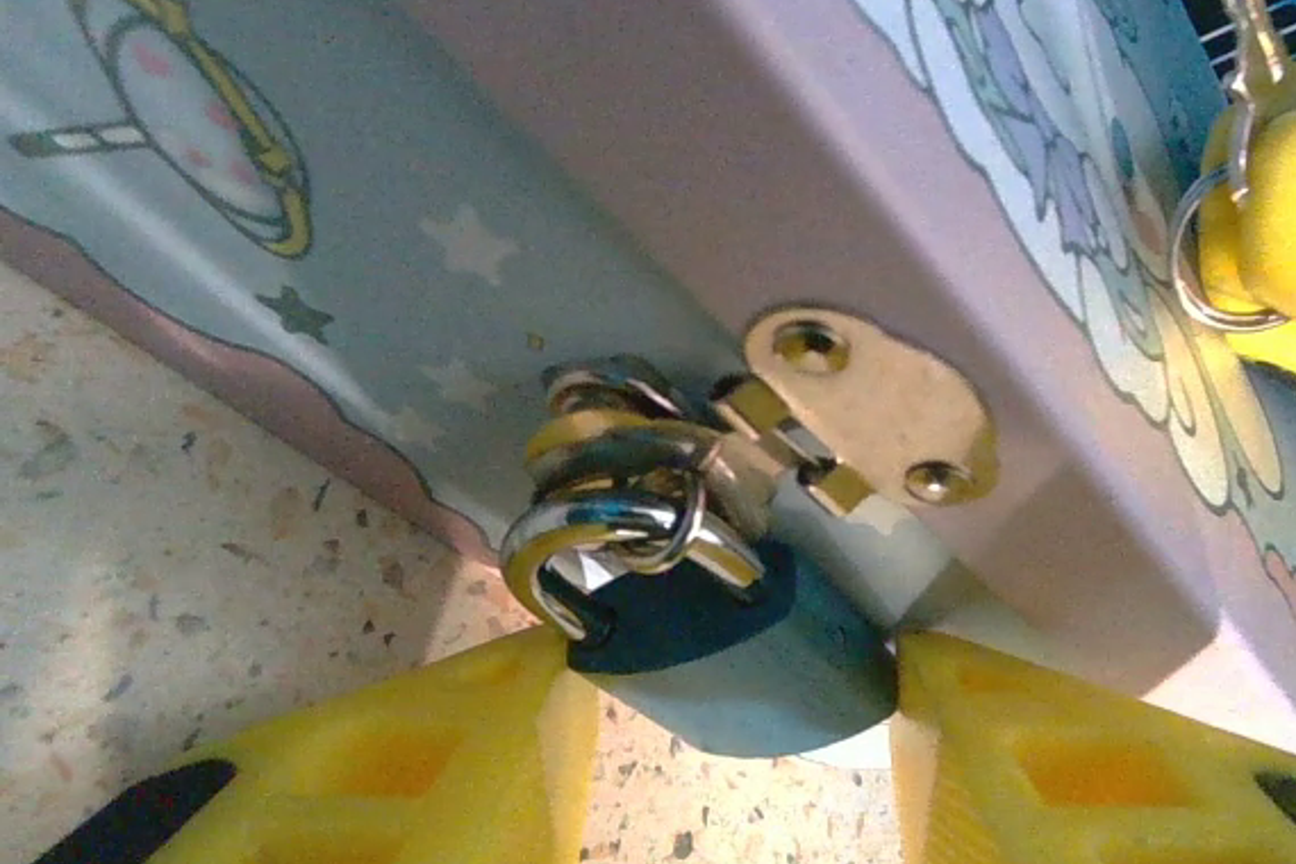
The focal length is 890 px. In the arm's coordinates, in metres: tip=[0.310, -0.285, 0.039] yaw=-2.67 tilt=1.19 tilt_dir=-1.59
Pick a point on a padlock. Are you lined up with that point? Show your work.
Padlock: pixel (694, 612)
Spot straight below the gripper: (739, 676)
Error right in the picture: about -0.015 m
Error up in the picture: about 0.003 m
Picture right, in the arm's axes = (cos(yaw), sin(yaw)) = (cos(-2.67), sin(-2.67)) = (-0.891, -0.454)
Picture up, in the arm's axes = (-sin(yaw), cos(yaw)) = (0.454, -0.891)
Move = error right * picture right + error up * picture up = -0.015 * (-0.891, -0.454) + 0.003 * (0.454, -0.891) = (0.015, 0.004) m
Goal = tip + move = (0.310, -0.285) + (0.015, 0.004) = (0.325, -0.281) m
Distance to move = sqrt(0.015^2 + 0.004^2) = 0.016 m
Lined up (within 0.02 m)? 0.016 < 0.02, so yes
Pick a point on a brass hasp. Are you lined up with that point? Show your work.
Brass hasp: pixel (874, 401)
Spot straight below the gripper: (739, 676)
Error right in the picture: about -0.028 m, ignoring height (the point only appears right of the landing spot because of the viewpoint)
Error up in the picture: about 0.012 m
Picture right, in the arm's axes = (cos(yaw), sin(yaw)) = (cos(-2.67), sin(-2.67)) = (-0.891, -0.454)
Picture up, in the arm's axes = (-sin(yaw), cos(yaw)) = (0.454, -0.891)
Move = error right * picture right + error up * picture up = -0.028 * (-0.891, -0.454) + 0.012 * (0.454, -0.891) = (0.030, 0.002) m
Goal = tip + move = (0.310, -0.285) + (0.030, 0.002) = (0.340, -0.283) m
Distance to move = sqrt(0.030^2 + 0.002^2) = 0.030 m
Lined up (within 0.02 m)? 0.030 >= 0.02, so no
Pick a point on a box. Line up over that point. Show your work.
Box: pixel (683, 80)
Spot straight below the gripper: (739, 676)
Error right in the picture: about -0.051 m
Error up in the picture: about 0.021 m
Picture right, in the arm's axes = (cos(yaw), sin(yaw)) = (cos(-2.67), sin(-2.67)) = (-0.891, -0.454)
Picture up, in the arm's axes = (-sin(yaw), cos(yaw)) = (0.454, -0.891)
Move = error right * picture right + error up * picture up = -0.051 * (-0.891, -0.454) + 0.021 * (0.454, -0.891) = (0.055, 0.004) m
Goal = tip + move = (0.310, -0.285) + (0.055, 0.004) = (0.365, -0.281) m
Distance to move = sqrt(0.055^2 + 0.004^2) = 0.055 m
Lined up already (within 0.02 m)? 0.055 >= 0.02, so no
